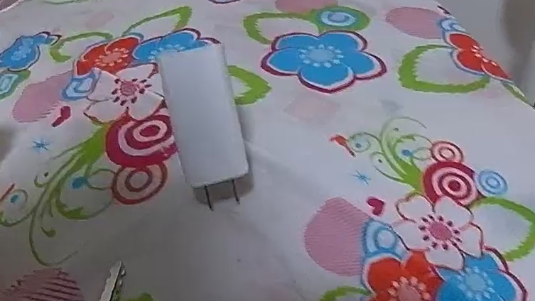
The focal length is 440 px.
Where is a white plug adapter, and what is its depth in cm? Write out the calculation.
Location: (207, 118)
Edge pixels: (171, 122), (236, 108)
Span in pixels = √((236 - 171)² + (122 - 108)²) = 66 px
Physical span ≈ 2.7 cm
Depth = focal length · physical span / span in pixels = 440 · 2.7 / 66 = 18.0 cm
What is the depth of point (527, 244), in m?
0.179
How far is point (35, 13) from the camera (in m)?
0.394
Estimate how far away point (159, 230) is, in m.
0.185
